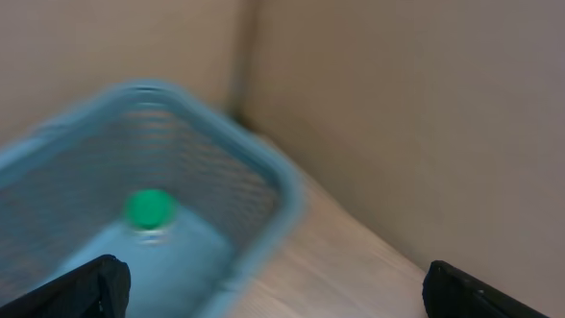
depth to point [419, 78] (meters): 0.484
direct distance point [376, 125]–point [277, 197] (meters): 0.272
depth of point [273, 156] (meters): 0.413
camera depth of point [505, 25] (meters): 0.387
